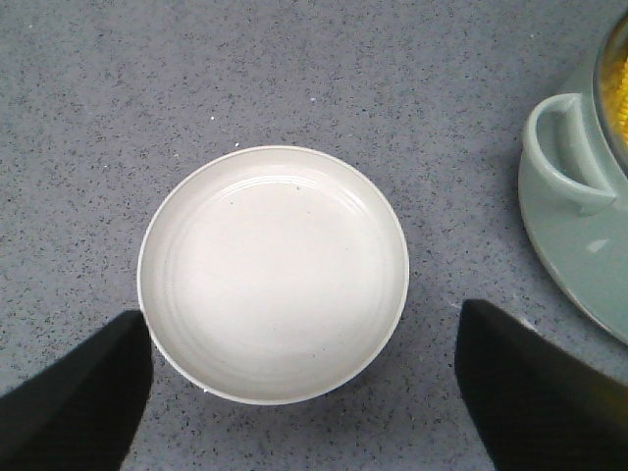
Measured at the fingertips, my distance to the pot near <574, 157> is 24.2 cm.
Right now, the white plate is 25.2 cm from the gripper tips.
